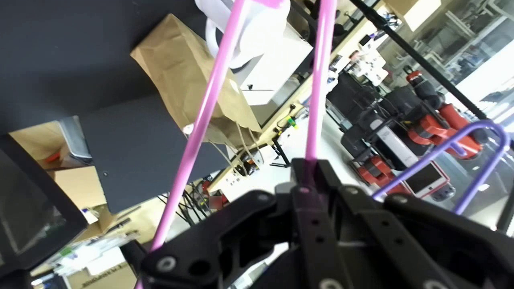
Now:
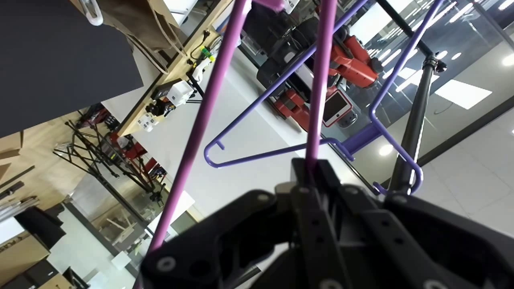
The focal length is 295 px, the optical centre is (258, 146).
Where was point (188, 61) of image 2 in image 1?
[274, 129]
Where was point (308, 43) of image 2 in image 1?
[396, 111]
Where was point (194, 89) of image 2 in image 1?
[277, 152]
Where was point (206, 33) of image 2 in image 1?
[292, 107]
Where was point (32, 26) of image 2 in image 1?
[154, 126]
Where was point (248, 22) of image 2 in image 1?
[333, 95]
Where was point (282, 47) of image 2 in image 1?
[368, 115]
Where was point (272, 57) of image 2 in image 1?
[358, 123]
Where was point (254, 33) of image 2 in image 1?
[338, 103]
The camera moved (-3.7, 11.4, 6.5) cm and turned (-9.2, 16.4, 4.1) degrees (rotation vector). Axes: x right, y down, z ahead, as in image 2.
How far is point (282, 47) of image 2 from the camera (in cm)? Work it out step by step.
In image 1: (368, 115)
Lens distortion: small
With the camera's turn undone = (368, 115) rotated by (9.2, -16.4, -4.1) degrees = (277, 64)
Parallax in y = 64 − 47 = 17 px
Pixels from centre = 64 − 146 = -82 px
Depth = (focal length × move down − pixels from centre × move ahead) ÷ parallax = (295 × 11.4 − (-82) × 6.5) ÷ 17 = (3363 − (-533)) ÷ 17 = 3896 ÷ 17 = 229.2 cm
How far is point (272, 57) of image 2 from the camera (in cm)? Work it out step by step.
In image 1: (358, 123)
Lens distortion: small
With the camera's turn undone = (358, 123) rotated by (9.2, -16.4, -4.1) degrees = (268, 73)
Parallax in y = 73 − 57 = 16 px
Pixels from centre = 73 − 146 = -73 px
Depth = (focal length × move down − pixels from centre × move ahead) ÷ parallax = (295 × 11.4 − (-73) × 6.5) ÷ 16 = (3363 − (-474.5)) ÷ 16 = 3837.5 ÷ 16 = 239.8 cm
